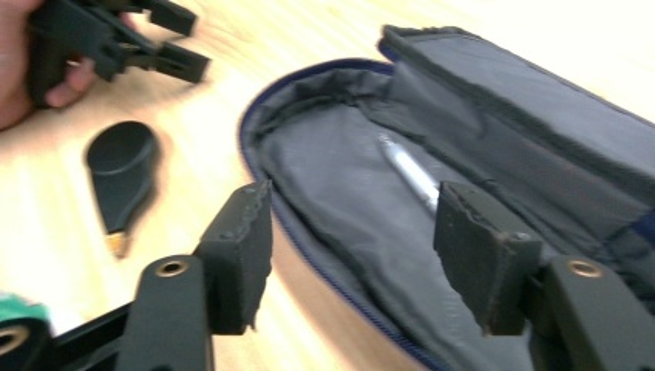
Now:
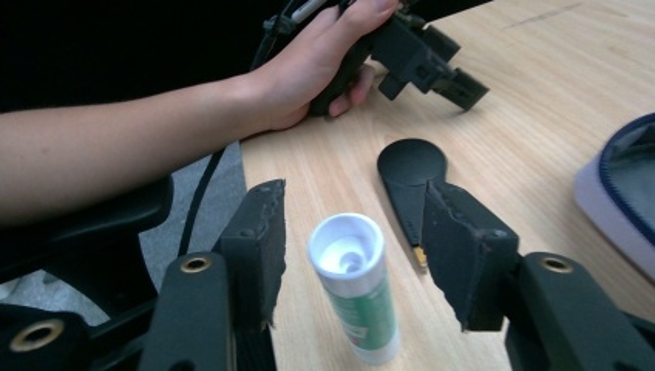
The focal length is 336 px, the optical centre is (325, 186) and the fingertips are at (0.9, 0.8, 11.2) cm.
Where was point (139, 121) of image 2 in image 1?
out of view
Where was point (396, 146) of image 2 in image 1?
[107, 133]
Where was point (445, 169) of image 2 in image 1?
[152, 149]
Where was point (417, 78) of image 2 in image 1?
[106, 57]
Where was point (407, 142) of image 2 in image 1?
[117, 127]
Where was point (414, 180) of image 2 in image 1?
[119, 167]
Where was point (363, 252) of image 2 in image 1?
out of view
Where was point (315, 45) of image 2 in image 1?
out of view
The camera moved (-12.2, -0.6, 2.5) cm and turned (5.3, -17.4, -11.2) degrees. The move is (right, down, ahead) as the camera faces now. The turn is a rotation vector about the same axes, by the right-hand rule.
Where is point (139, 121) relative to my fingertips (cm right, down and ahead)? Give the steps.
Same point in image 1: out of view, so can't triangulate
Depth by eye ≈ 28.1 cm
Right of the camera ≈ -15.7 cm
Down from the camera ≈ -5.5 cm
Offset = (right, down, depth) - fingertips = (-15.7, -5.5, 28.1) - (0.9, 0.8, 11.2) = (-16.6, -6.3, 16.9) cm
Between the fingers? no
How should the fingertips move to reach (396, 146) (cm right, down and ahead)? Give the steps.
Same point in image 1: (107, 133)
Lens distortion: small
With the camera's turn undone = (107, 133) rotated by (-5.3, 17.4, 11.2) degrees = (242, 143)
Parallax in x = 242 - 396 = -154 px
Pixels from centre = 242 - 325 = -83 px
Depth = (focal length × move right - pixels from centre × move ahead) / parallax = (336 × (-12.2) - (-83) × 2.5) / (-154) = (-4099.2 - (-207.5)) / (-154) = -3891.7 / (-154) = 25.3 cm
Right of the camera = (x - centre x) × depth / focal length = (396 - 325) × 25.3 / 336 = 5.3 cm
Down from the camera = (y - centre y) × depth / focal length = (146 - 186) × 25.3 / 336 = -3.0 cm
Offset = (right, down, depth) - fingertips = (5.3, -3.0, 25.3) - (0.9, 0.8, 11.2) = (4.4, -3.8, 14.1) cm
Between the fingers? no
